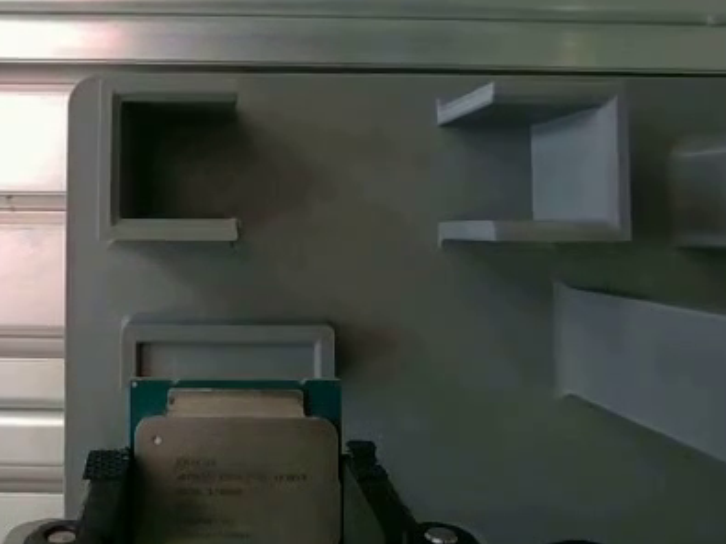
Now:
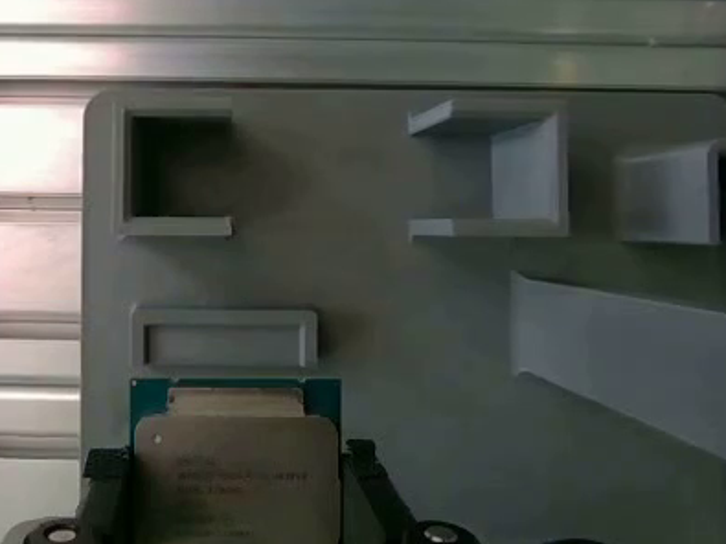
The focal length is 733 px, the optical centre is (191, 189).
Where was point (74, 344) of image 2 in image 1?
[58, 362]
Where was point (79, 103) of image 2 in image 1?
[64, 90]
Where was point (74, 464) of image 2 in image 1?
[53, 496]
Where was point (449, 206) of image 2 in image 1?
[484, 206]
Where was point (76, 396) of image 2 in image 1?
[59, 418]
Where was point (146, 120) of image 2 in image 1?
[139, 108]
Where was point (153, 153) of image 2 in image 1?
[147, 146]
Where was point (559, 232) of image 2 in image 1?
[619, 236]
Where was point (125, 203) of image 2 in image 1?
[114, 202]
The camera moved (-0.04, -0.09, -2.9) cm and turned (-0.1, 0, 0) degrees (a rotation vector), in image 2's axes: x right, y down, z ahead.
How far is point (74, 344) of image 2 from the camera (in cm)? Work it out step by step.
Same point in image 1: (58, 362)
Lens distortion: small
With the camera's turn undone = (58, 362) rotated by (0.1, 0, 0) degrees = (58, 361)
Parallax in y = 361 - 344 = 17 px
Pixels from centre = 361 - 189 = 172 px
Depth = (focal length * move down - pixels from centre * move ahead) / parallax = (733 * (-0.09) - 172 * (-2.9)) / 17 = (-65.97 - (-498.8)) / 17 = 432.83 / 17 = 25.5 cm
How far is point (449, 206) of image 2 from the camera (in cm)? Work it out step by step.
Same point in image 1: (484, 206)
Lens distortion: small
With the camera's turn undone = (484, 206) rotated by (0.1, 0, 0) degrees = (484, 205)
Parallax in x = 484 - 449 = 35 px
Pixels from centre = 484 - 191 = 293 px
Depth = (focal length * move right - pixels from centre * move ahead) / parallax = (733 * (-0.04) - 293 * (-2.9)) / 35 = (-29.32 - (-849.7)) / 35 = 820.38 / 35 = 23.4 cm
